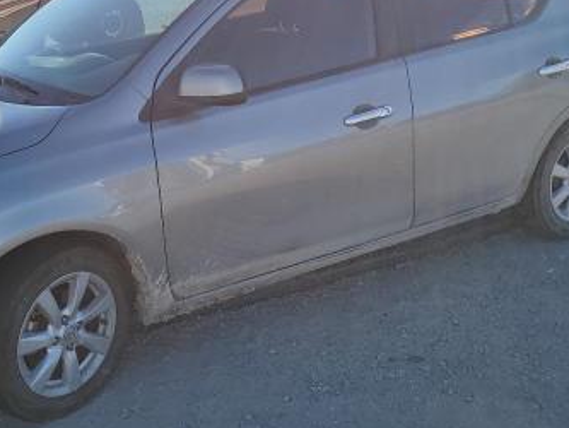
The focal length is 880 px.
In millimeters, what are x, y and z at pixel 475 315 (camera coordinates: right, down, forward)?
(855, 455, 4139)

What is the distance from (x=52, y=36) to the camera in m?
4.00

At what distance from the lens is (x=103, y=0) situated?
4051 millimetres

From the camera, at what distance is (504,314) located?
13.6ft

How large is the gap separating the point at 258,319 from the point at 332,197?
725 mm

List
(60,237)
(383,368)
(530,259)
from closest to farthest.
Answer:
(60,237) < (383,368) < (530,259)

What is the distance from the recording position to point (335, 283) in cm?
448

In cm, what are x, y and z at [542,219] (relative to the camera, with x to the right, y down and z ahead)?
(132, 3, 475)

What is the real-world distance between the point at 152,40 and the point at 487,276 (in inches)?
82.5

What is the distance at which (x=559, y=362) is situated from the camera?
377 centimetres

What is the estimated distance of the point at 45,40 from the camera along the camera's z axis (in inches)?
158

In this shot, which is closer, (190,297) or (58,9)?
(190,297)

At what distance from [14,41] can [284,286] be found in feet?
5.77

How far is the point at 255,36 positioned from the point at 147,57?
19.6 inches

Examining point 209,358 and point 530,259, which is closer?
point 209,358

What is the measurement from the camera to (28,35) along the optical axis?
415 centimetres

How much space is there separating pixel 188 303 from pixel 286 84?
984 mm

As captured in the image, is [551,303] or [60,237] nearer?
[60,237]

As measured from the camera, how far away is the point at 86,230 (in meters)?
3.14

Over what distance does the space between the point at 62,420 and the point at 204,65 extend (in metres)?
1.44

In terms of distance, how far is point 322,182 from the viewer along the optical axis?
12.2 feet

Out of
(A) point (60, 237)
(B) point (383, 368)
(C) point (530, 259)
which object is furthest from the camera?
(C) point (530, 259)

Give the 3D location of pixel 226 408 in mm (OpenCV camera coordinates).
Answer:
(-226, 743, 3425)
